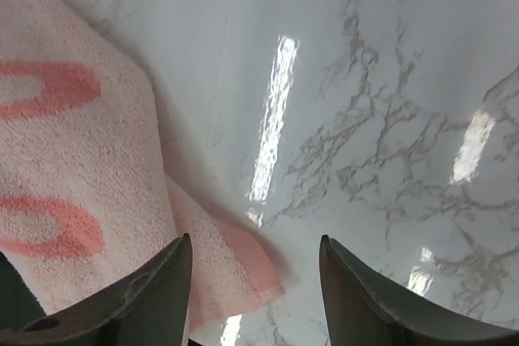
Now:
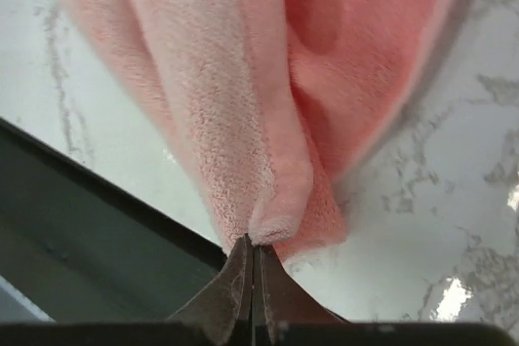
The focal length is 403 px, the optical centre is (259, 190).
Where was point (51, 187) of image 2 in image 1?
hidden
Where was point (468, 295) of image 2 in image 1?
out of view
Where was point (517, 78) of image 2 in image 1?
[455, 260]
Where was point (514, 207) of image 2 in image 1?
hidden
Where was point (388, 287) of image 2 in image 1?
out of view
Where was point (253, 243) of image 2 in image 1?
on the gripper
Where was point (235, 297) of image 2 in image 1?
on the gripper
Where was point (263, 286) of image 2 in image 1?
on the gripper
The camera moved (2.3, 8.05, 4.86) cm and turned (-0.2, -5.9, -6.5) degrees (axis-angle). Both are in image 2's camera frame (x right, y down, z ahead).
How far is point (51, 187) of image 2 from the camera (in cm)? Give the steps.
Match in image 1: hidden, so can't triangulate
Estimated depth ≈ 26.4 cm
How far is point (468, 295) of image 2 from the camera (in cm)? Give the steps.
Match in image 1: out of view, so can't triangulate
Estimated depth ≈ 15.3 cm
